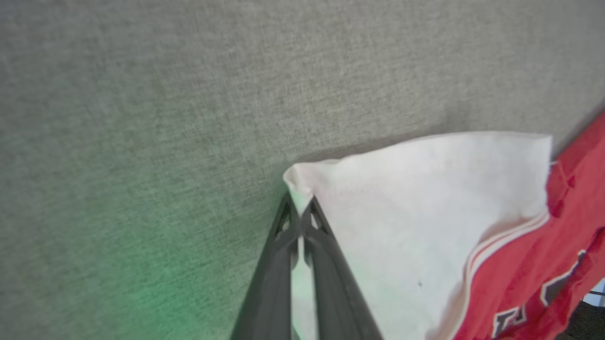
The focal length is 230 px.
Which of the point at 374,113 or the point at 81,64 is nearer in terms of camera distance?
the point at 81,64

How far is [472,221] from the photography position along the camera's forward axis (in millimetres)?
146

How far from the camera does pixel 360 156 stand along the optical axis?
0.387ft

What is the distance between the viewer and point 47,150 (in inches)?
3.47

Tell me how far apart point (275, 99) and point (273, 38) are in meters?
0.027

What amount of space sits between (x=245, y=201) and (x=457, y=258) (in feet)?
0.457

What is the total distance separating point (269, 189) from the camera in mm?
111

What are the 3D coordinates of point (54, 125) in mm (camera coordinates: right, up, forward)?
(-96, 13, 88)

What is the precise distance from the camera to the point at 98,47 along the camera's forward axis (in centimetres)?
8.8

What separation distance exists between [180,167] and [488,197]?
0.583 feet

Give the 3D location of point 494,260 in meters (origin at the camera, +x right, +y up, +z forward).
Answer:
(0.135, -0.071, 0.158)

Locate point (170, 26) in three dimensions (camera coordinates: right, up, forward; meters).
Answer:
(-0.053, 0.054, 0.094)

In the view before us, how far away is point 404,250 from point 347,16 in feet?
0.422

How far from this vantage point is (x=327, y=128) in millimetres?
115

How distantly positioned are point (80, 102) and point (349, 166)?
0.381ft

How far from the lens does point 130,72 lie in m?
0.092

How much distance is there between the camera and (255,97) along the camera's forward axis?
0.344ft

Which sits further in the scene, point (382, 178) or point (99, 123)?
point (382, 178)

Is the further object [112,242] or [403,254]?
[403,254]

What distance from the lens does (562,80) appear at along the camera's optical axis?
159 mm

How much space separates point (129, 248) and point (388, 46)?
154mm
